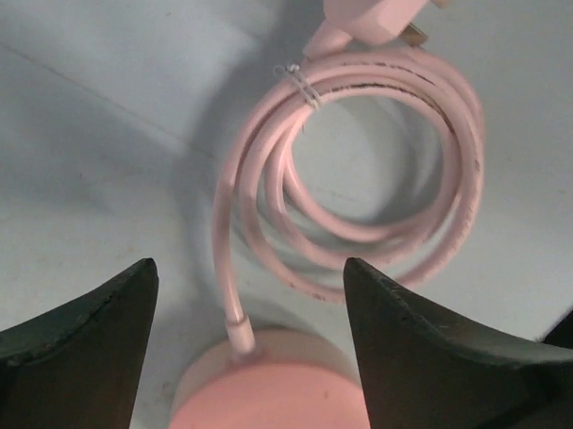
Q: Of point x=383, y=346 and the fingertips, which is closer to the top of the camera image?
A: The fingertips are closer to the top edge than point x=383, y=346.
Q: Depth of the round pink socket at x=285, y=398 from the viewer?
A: About 170 mm from the camera.
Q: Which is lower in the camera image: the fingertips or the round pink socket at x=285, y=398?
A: In the camera image, the round pink socket at x=285, y=398 appears lower than the fingertips.
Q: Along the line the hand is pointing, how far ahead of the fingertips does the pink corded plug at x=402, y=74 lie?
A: Roughly 42 mm.
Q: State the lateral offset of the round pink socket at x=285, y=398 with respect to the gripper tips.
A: Approximately 14 mm right.
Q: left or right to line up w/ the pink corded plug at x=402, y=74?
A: Right, as far as I can tell.
